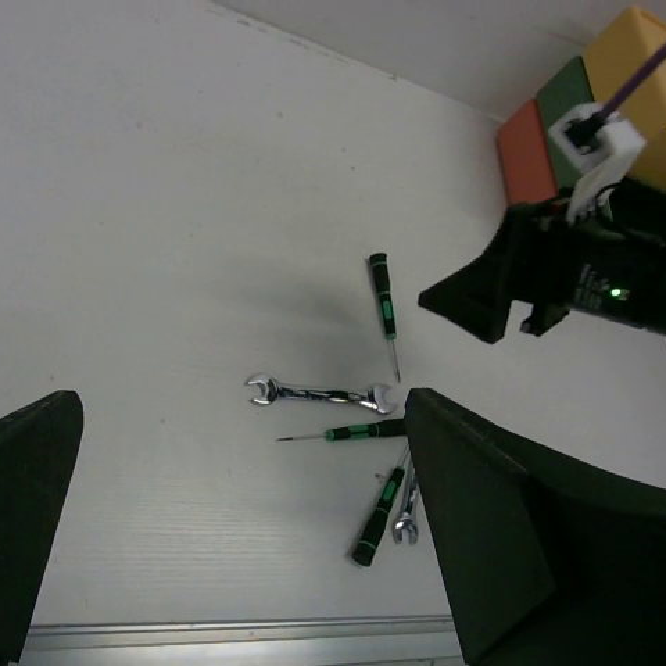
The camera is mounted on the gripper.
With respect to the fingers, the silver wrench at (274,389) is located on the right.
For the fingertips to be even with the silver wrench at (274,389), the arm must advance 188mm.
